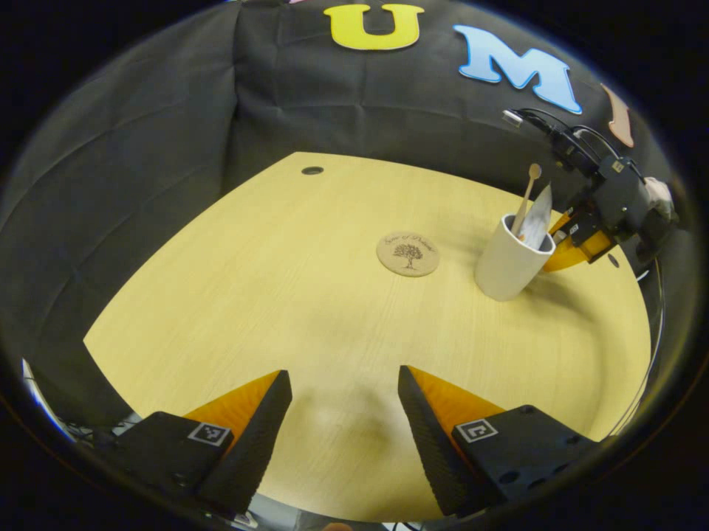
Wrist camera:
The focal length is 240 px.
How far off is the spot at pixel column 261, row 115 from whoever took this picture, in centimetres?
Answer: 73.0 cm
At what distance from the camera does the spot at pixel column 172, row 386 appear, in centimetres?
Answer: 18.2 cm
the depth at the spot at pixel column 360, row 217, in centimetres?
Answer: 42.2 cm
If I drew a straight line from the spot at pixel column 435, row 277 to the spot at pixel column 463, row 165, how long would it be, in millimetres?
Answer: 552 mm
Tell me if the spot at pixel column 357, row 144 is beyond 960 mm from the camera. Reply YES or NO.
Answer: NO
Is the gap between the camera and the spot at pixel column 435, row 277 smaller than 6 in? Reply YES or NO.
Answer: NO
